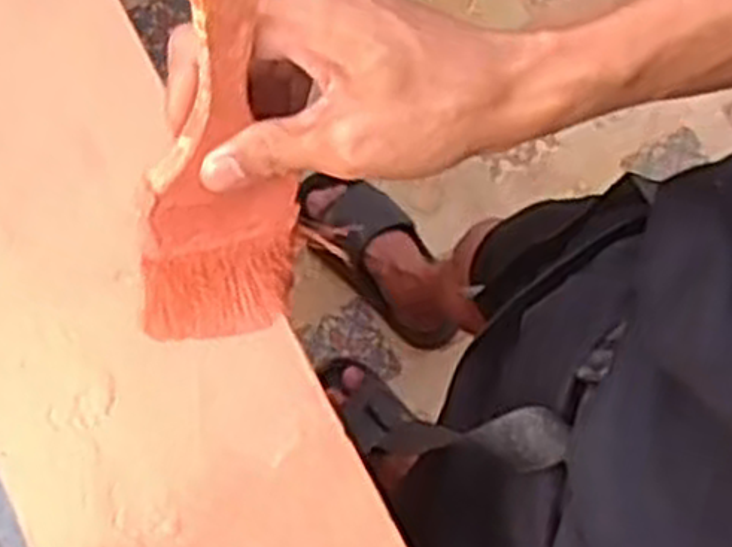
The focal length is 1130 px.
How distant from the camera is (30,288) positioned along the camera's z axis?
46.0 centimetres

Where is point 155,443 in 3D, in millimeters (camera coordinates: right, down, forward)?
(-85, 69, 453)

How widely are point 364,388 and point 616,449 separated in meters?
1.032

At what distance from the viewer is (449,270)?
1.206m

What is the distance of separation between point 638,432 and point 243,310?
0.162 m

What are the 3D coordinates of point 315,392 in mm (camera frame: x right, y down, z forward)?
(-21, 49, 461)

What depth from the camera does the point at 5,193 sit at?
1.530 ft

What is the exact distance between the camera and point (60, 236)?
0.464 metres

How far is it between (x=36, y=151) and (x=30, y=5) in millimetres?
69

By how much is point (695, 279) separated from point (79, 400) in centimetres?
24.2

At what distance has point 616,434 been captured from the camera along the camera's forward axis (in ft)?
1.328

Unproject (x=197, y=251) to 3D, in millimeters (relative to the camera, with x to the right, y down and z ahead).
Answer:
(-67, -9, 442)

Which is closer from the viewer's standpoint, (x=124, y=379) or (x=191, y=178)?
(x=191, y=178)

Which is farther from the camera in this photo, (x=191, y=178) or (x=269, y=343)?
(x=269, y=343)

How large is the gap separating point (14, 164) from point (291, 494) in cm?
18.2

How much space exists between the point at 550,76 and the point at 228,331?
16.6cm

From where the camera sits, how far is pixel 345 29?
384 mm

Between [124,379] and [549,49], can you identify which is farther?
[124,379]

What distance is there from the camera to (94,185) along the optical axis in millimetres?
470

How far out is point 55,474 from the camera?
1.468 ft

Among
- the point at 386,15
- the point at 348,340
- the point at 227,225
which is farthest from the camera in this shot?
the point at 348,340

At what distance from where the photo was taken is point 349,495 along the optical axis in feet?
1.495

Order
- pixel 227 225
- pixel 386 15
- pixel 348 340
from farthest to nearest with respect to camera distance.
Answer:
pixel 348 340 → pixel 227 225 → pixel 386 15
